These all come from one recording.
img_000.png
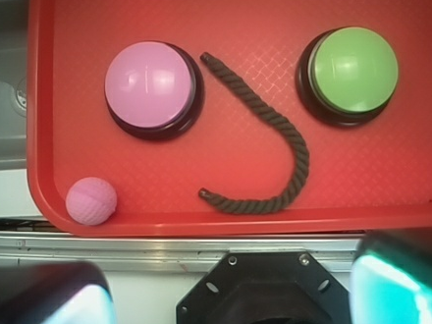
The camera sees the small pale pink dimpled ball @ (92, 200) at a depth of 0.27 meters.
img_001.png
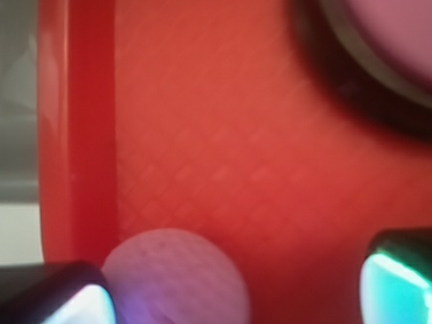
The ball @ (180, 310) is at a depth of 0.08 meters.
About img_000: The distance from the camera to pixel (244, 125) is 0.30 meters.
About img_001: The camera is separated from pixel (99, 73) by 0.10 meters.
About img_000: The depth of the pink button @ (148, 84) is 0.27 meters.
